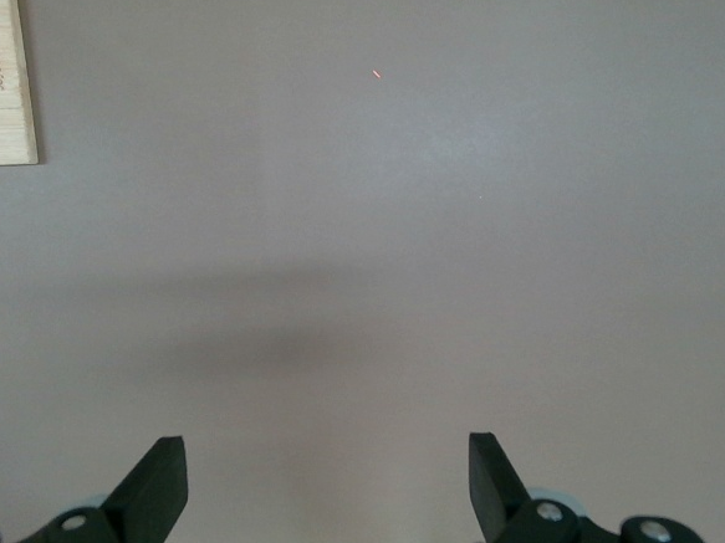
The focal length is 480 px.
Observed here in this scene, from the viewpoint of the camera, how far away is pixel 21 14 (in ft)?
1.806

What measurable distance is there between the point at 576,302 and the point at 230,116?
1.594ft

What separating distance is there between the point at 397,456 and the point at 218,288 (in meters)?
0.323

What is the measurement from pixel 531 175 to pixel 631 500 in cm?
46.1

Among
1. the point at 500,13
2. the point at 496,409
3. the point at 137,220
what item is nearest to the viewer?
the point at 500,13

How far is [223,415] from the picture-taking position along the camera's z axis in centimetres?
63.3

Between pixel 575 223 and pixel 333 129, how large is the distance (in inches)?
12.49

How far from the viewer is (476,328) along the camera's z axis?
614 millimetres

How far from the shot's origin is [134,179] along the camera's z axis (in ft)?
1.914

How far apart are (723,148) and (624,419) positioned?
1.184 feet

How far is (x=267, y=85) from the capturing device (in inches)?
22.29

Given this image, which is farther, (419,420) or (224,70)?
(419,420)

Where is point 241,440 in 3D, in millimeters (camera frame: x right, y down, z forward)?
(-160, 224, 638)

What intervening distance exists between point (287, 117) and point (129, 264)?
26.9cm

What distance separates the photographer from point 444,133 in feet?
1.889

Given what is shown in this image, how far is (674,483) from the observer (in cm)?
64.9

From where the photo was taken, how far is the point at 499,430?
63.6cm

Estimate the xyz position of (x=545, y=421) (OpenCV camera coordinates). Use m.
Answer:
(0.241, 0.198, 0.635)

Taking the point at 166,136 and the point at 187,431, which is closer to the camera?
the point at 166,136

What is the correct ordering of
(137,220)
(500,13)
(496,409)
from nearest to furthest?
(500,13) < (137,220) < (496,409)

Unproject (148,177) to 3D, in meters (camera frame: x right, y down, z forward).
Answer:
(-0.261, -0.116, 0.583)

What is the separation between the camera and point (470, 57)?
562mm
